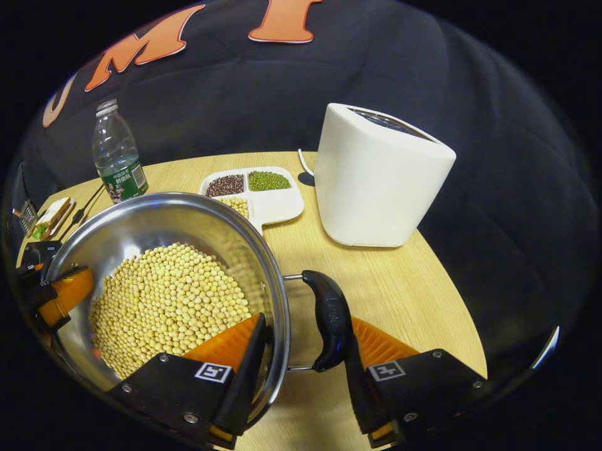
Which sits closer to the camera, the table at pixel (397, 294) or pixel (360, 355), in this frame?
pixel (360, 355)
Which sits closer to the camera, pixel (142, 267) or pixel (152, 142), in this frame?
pixel (142, 267)
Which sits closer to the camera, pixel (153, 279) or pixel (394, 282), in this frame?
pixel (153, 279)
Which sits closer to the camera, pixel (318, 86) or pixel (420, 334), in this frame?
pixel (420, 334)
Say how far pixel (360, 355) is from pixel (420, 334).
127 mm
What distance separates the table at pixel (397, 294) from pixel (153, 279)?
254 mm
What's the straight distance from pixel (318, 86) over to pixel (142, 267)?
537 mm
